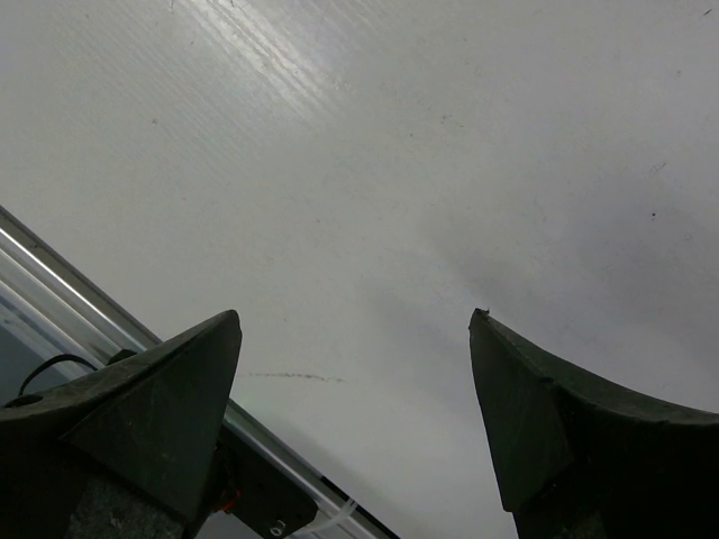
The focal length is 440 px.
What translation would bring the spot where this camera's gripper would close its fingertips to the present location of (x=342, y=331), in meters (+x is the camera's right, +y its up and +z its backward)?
(-0.011, -0.022, -0.127)

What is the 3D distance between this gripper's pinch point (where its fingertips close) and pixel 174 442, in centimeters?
6.6

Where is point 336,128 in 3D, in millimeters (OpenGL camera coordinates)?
(-16, 70, -223)

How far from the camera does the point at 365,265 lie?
9.92 inches

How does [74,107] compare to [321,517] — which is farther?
[321,517]

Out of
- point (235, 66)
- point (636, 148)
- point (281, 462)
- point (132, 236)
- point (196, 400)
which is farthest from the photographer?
point (281, 462)

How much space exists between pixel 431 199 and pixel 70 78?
0.217 metres

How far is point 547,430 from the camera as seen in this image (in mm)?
83

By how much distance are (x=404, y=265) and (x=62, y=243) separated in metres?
0.242

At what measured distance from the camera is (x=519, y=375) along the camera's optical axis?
0.099 m

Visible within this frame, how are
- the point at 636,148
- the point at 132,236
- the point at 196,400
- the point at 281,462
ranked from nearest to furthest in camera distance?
the point at 196,400
the point at 636,148
the point at 132,236
the point at 281,462

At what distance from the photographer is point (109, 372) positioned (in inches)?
3.68

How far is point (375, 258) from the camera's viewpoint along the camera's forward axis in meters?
0.248

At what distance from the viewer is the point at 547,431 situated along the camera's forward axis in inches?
3.28

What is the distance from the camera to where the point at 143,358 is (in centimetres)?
10.1

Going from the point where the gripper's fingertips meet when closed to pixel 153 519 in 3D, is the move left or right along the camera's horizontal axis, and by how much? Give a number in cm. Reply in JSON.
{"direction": "left", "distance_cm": 4.0}

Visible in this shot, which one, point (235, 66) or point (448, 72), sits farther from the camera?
point (235, 66)

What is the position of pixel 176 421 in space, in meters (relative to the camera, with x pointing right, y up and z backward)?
(-0.045, -0.036, -0.102)

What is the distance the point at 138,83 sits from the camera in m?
0.240

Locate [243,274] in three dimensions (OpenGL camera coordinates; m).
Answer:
(-0.079, -0.004, -0.277)

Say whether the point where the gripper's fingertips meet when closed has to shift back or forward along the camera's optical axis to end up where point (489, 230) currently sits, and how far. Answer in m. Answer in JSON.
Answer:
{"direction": "forward", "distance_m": 0.076}

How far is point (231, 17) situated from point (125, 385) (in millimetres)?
195

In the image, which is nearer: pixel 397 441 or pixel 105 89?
pixel 105 89

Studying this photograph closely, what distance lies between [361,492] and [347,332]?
14.4 cm

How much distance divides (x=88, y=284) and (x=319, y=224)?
19.3 cm

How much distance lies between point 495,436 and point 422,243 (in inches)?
5.26

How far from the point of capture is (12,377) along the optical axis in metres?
0.384
